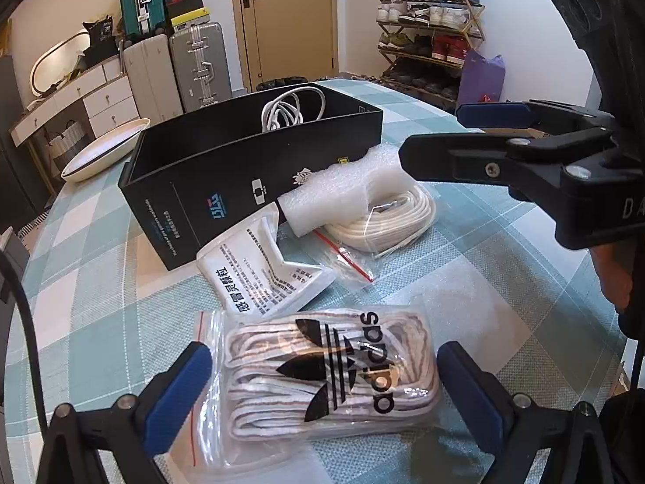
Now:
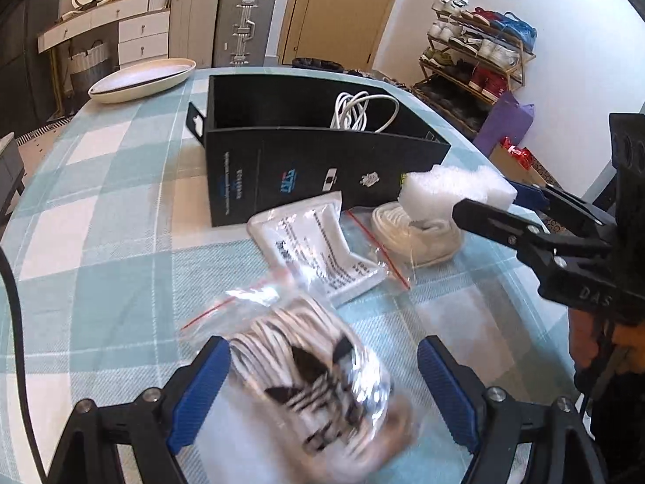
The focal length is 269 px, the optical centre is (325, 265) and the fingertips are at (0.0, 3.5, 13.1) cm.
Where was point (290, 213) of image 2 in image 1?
[228, 238]
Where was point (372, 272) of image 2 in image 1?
[315, 276]
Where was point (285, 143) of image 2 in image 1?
[194, 172]
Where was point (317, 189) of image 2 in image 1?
[252, 206]
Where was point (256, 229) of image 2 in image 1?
[201, 263]
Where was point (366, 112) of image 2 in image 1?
[301, 112]
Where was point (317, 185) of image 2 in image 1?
[249, 201]
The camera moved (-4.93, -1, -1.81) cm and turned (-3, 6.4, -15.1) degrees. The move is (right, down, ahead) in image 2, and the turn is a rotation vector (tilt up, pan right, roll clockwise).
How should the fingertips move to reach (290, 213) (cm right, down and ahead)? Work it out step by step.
In image 1: (228, 238)
Lens distortion: small
Corrected for the turn = (228, 238) rotated by (3, -6.4, 15.1) degrees = (205, 192)
Disparity in x = 205 - 290 = -85 px
Pixels from centre = 205 - 325 = -120 px
Depth = (focal length * move right - pixels from centre * move ahead) / disparity = (269 * (-4.93) - (-120) * (-1.81)) / (-85) = (-1326.17 - 217.2) / (-85) = -1543.37 / (-85) = 18.2 cm
Right of the camera = (x - centre x) * depth / focal length = (290 - 325) * 18.2 / 269 = -2.4 cm
Down from the camera = (y - centre y) * depth / focal length = (213 - 265) * 18.2 / 269 = -3.5 cm
Offset = (right, down, depth) - fingertips = (-2.4, -3.5, 18.2) - (0.0, 3.5, 13.1) = (-2.4, -7.0, 5.1) cm
Between the fingers? no
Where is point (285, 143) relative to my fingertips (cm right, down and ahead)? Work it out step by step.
In image 1: (194, 172)
Lens distortion: too large to triangulate
Depth ~ 14.2 cm
Right of the camera ~ -2.3 cm
Down from the camera ~ -7.0 cm
Offset = (right, down, depth) - fingertips = (-2.3, -7.0, 14.2) - (0.0, 3.5, 13.1) = (-2.3, -10.5, 1.1) cm
Between the fingers? no
